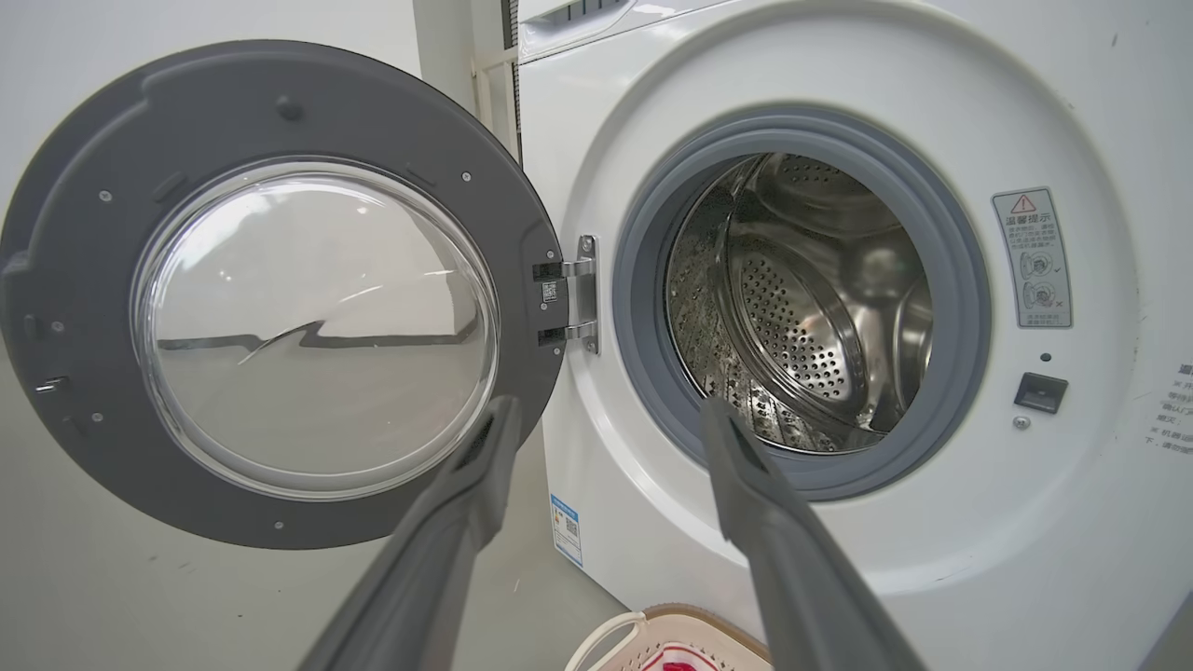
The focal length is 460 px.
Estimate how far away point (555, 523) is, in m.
0.747
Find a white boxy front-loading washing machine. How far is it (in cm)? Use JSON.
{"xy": [859, 243], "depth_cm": 64.4}
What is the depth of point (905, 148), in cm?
29.1
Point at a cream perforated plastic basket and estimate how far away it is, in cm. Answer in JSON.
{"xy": [677, 639], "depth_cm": 52.6}
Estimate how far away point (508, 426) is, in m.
0.098
